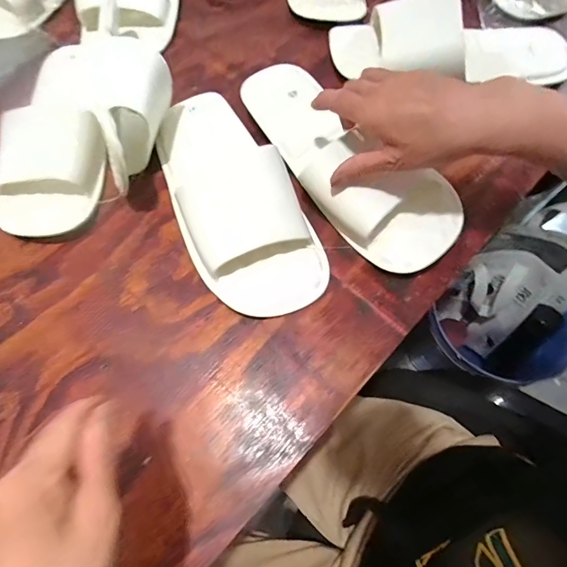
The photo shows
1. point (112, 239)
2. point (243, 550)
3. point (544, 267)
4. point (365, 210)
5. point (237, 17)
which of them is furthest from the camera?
point (544, 267)

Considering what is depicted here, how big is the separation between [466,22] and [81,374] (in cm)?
59.4

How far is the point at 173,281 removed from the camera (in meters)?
0.371

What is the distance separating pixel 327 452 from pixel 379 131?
348 mm

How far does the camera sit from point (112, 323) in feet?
1.182

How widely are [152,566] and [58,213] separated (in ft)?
1.069

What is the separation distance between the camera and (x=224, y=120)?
1.371 ft

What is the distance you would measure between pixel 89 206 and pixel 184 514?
0.299 m

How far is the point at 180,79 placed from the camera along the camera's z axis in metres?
0.470

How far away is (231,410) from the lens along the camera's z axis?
32.6 cm

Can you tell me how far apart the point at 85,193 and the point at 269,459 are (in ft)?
1.015

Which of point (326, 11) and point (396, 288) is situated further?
point (326, 11)

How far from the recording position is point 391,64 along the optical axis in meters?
0.428

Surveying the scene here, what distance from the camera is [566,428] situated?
0.529 m

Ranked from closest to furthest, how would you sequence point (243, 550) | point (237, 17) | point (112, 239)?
point (112, 239) → point (243, 550) → point (237, 17)

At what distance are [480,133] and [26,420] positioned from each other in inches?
16.43

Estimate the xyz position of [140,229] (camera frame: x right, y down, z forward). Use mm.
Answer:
(-144, -55, 395)

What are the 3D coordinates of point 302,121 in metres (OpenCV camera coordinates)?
(0.020, -0.172, 0.415)

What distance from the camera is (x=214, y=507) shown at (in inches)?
11.90

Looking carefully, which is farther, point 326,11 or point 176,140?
point 326,11

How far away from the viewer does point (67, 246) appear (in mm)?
388

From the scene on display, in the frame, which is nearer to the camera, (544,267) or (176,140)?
(176,140)

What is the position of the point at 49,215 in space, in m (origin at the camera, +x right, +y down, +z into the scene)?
(-0.235, -0.069, 0.395)
